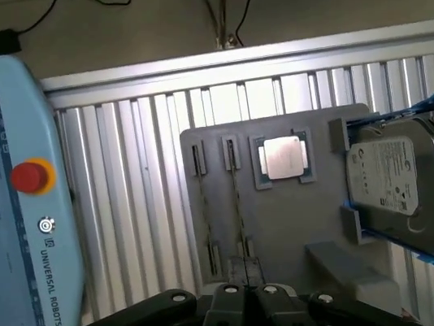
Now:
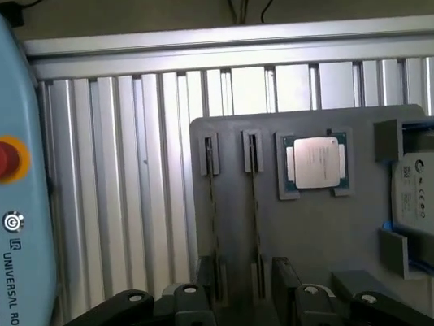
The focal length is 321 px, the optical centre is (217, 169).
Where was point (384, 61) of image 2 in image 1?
[333, 70]
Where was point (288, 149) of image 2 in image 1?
[260, 148]
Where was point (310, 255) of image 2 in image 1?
[286, 233]
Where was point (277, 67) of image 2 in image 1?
[246, 83]
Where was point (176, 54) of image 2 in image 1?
[164, 79]
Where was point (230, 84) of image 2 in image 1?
[209, 100]
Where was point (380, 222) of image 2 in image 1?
[341, 201]
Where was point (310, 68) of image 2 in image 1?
[274, 81]
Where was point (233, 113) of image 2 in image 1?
[214, 123]
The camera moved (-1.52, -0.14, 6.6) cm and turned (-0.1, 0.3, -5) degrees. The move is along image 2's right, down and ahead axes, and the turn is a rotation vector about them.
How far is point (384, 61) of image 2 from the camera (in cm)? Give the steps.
Same point in image 1: (333, 70)
Lens distortion: small
With the camera's turn undone = (333, 70) rotated by (0.1, -0.3, 5) degrees = (339, 80)
Parallax in x = 339 - 384 = -45 px
Pixels from centre = 339 - 217 = 122 px
Depth = (focal length * move right - pixels from centre * move ahead) / parallax = (321 * (-1.52) - 122 * 6.6) / (-45) = (-487.92 - 805.2) / (-45) = -1293.12 / (-45) = 28.7 cm
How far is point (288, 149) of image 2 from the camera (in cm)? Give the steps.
Same point in image 1: (260, 148)
Lens distortion: small
With the camera's turn undone = (260, 148) rotated by (0.1, -0.3, 5) degrees = (260, 151)
Parallax in x = 260 - 288 = -28 px
Pixels from centre = 260 - 217 = 43 px
Depth = (focal length * move right - pixels from centre * move ahead) / parallax = (321 * (-1.52) - 43 * 6.6) / (-28) = (-487.92 - 283.8) / (-28) = -771.72 / (-28) = 27.6 cm
